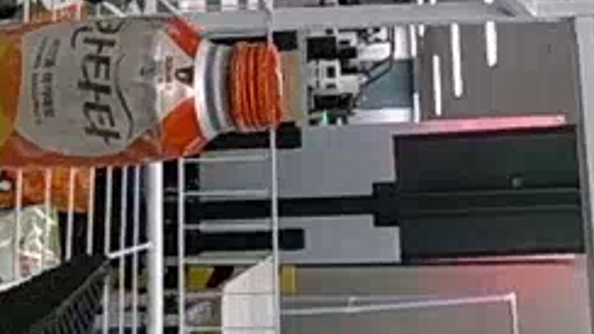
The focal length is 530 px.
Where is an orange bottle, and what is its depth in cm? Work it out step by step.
Position in the image: (103, 91)
Edge pixels: (114, 21), (118, 164)
Size in pixels = √((118 - 114)² + (164 - 21)²) = 143 px
Real size ≈ 5.7 cm
Depth = focal length · real size / size in pixels = 530 · 5.7 / 143 = 21.1 cm
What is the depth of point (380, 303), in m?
1.977
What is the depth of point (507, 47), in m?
5.217
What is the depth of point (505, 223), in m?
1.318
